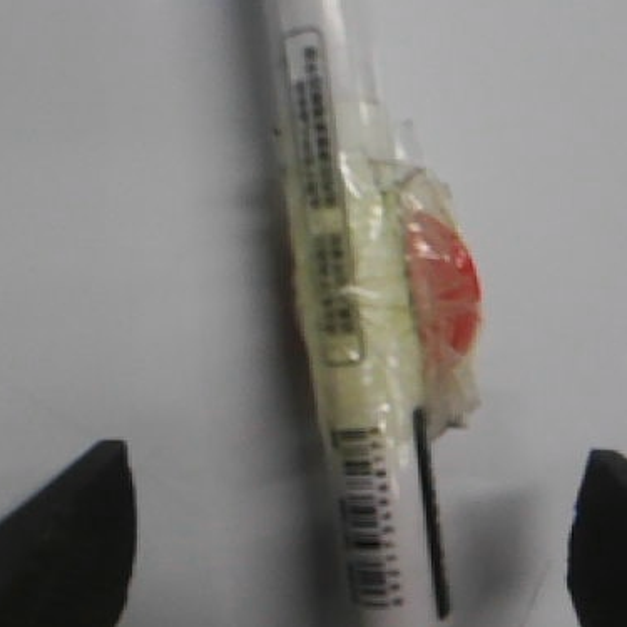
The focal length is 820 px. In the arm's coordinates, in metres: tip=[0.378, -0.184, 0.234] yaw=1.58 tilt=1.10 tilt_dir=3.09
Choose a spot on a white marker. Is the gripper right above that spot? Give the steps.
White marker: pixel (341, 321)
Where the gripper would land: (357, 503)
Error right in the picture ≈ -0.005 m
Error up in the picture ≈ 0.017 m
Picture right, in the arm's axes = (cos(yaw), sin(yaw)) = (cos(1.58), sin(1.58)) = (-0.009, 1.000)
Picture up, in the arm's axes = (-sin(yaw), cos(yaw)) = (-1.000, -0.009)
Move = error right * picture right + error up * picture up = -0.005 * (-0.009, 1.000) + 0.017 * (-1.000, -0.009) = (-0.017, -0.005) m
Target = tip + move = (0.378, -0.184) + (-0.017, -0.005) = (0.361, -0.189) m
Length of the move = sqrt((-0.017)^2 + (-0.005)^2) = 0.018 m
Lined up (within 0.02 m)? 0.018 < 0.02, so yes
